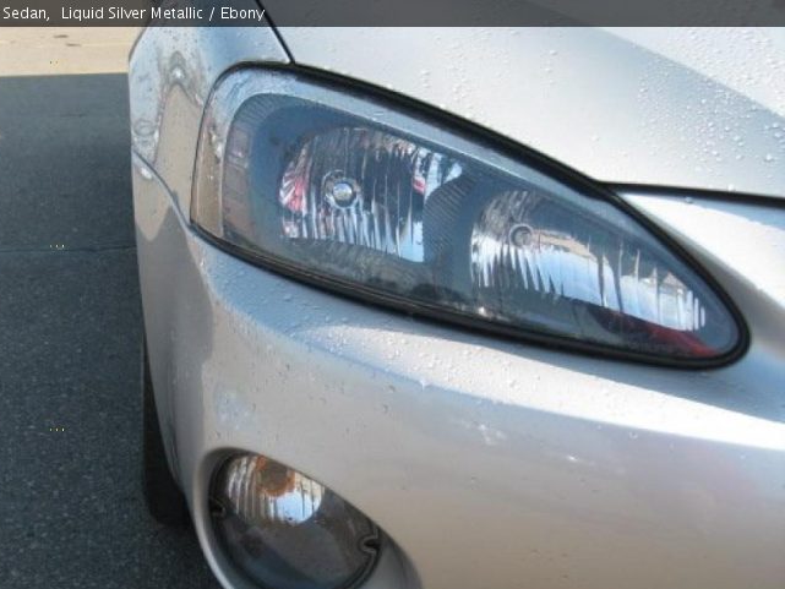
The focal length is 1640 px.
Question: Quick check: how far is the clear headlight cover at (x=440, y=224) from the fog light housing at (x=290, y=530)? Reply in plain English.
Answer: That's roughly 30 centimetres.

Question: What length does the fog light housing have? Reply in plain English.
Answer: It's 16 centimetres long.

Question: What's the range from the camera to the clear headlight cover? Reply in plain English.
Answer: Roughly 138 centimetres from the viewpoint.

